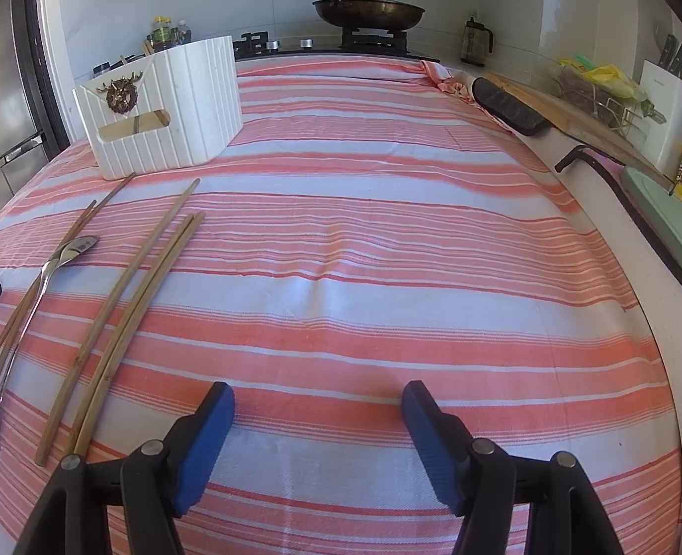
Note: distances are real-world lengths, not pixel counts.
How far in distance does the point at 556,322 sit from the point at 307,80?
590 mm

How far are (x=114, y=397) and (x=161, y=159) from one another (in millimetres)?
237

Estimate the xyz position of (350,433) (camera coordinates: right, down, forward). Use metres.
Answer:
(0.005, 0.059, 0.106)

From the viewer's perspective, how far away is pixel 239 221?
0.194 metres

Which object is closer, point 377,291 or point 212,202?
point 377,291

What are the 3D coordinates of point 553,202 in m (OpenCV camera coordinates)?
(0.189, -0.070, 0.218)

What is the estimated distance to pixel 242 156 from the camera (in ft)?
0.873

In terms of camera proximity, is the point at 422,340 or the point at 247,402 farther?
the point at 422,340

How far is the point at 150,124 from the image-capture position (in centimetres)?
22.0

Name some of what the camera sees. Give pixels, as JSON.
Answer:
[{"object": "lidded pan", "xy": [369, 10]}]

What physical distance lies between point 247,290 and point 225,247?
0.040 m

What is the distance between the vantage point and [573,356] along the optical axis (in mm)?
127

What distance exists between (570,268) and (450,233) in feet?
0.313

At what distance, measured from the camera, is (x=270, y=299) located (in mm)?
149

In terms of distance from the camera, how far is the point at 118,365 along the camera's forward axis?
0.382 ft

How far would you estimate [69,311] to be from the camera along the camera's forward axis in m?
0.135

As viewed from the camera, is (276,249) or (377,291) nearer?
(377,291)

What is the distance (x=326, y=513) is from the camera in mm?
83
